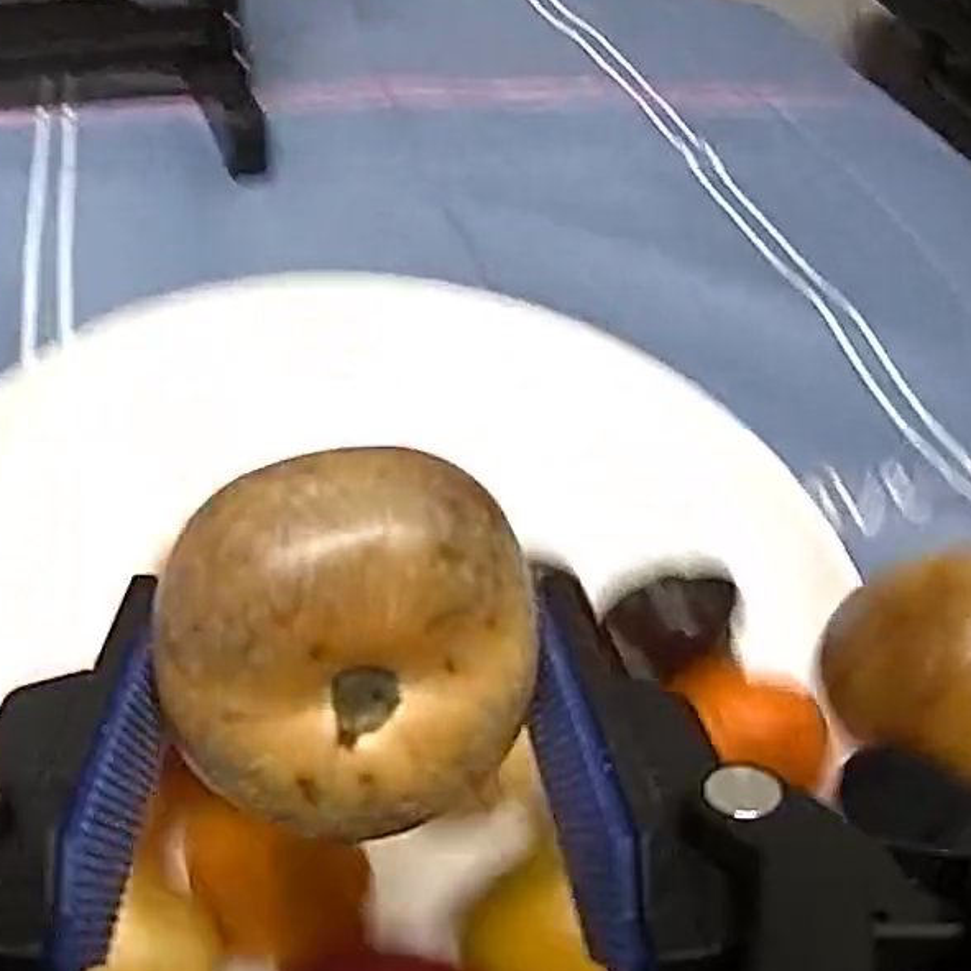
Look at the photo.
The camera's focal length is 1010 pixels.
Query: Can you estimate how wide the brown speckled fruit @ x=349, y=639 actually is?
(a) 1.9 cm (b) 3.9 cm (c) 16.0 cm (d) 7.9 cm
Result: b
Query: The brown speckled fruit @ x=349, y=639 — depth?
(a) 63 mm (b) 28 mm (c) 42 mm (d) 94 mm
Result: d
